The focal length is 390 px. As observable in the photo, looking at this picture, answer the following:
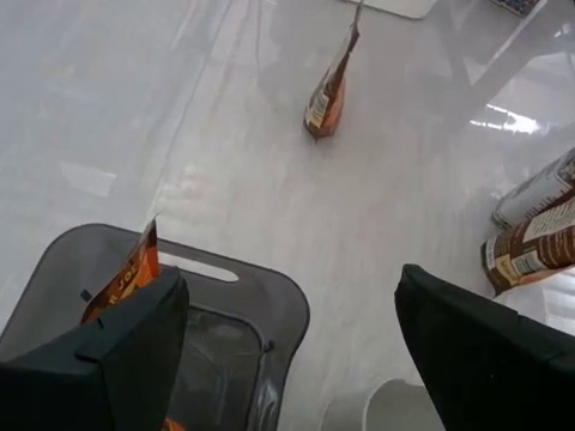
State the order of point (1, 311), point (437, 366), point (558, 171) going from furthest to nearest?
point (558, 171) → point (1, 311) → point (437, 366)

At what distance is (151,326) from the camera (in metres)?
0.074

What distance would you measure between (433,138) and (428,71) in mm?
98

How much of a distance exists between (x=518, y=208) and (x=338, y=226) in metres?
0.156

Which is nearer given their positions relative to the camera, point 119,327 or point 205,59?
point 119,327

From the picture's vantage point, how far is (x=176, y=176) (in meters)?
0.317

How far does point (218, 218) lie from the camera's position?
12.17 inches

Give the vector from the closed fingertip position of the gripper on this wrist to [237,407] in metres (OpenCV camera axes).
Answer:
(-0.034, 0.106, 0.140)

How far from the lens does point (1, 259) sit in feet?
0.835

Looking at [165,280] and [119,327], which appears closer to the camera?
[119,327]

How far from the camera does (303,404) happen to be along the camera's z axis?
26.2 centimetres

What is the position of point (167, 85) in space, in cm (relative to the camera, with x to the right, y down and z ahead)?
(-11.4, -12.3, 35.8)

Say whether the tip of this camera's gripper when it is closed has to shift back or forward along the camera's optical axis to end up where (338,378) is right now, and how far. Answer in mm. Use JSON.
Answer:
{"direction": "forward", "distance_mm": 166}

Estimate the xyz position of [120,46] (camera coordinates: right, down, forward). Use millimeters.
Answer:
(-164, -166, 367)

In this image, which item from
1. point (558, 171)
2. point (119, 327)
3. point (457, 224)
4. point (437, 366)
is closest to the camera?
point (119, 327)

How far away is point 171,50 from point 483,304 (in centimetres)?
38.2

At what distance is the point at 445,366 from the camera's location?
0.278ft

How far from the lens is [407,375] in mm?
289

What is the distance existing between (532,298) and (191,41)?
399 mm

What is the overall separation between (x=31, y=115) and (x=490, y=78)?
1.598 feet

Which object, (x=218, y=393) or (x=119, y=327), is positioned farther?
(x=218, y=393)

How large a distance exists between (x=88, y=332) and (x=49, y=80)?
0.350m

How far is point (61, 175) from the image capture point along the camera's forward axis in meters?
0.293

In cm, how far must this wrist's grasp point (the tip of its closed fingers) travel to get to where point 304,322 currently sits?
10.5

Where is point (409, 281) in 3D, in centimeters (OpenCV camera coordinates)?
(3.0, 1.7, 9.9)

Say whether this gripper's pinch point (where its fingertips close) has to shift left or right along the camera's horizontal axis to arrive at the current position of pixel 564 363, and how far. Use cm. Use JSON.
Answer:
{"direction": "right", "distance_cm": 4.0}

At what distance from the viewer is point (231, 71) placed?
38.5cm
